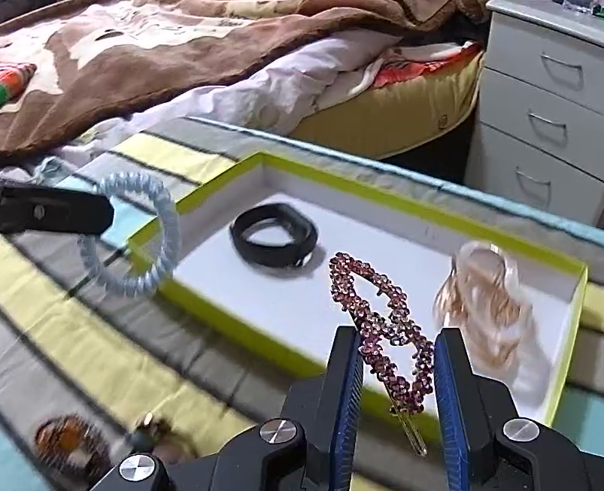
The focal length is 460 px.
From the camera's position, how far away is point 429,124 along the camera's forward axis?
3.300 feet

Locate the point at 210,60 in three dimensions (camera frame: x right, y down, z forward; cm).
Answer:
(-19.8, -37.0, 88.2)

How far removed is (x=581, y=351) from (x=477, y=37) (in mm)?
1029

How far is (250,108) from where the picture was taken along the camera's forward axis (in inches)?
28.29

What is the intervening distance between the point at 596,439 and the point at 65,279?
371mm

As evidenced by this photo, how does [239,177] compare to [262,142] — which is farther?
[262,142]

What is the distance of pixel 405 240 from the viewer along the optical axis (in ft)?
1.12

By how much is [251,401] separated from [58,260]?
20.6 cm

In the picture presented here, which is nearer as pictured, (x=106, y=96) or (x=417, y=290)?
(x=417, y=290)

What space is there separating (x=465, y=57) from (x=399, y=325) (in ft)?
3.47

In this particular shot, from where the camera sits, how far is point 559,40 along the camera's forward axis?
0.78 m

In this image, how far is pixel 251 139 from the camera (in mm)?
479

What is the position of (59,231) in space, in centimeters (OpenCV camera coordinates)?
(-10.2, -0.4, 17.4)

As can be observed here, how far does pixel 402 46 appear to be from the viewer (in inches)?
39.41

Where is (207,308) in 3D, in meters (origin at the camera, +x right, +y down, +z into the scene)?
(-0.057, 0.037, 0.269)

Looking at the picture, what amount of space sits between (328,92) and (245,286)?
64.8cm

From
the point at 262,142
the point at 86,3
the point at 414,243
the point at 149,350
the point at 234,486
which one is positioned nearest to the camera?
the point at 234,486

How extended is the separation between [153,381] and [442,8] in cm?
111.3

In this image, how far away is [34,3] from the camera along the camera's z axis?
1.84m

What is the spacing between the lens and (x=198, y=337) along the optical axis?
282 millimetres

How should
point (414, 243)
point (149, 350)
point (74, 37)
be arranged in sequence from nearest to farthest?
point (149, 350) → point (414, 243) → point (74, 37)

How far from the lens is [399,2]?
1.02m

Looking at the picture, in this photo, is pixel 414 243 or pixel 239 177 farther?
pixel 239 177
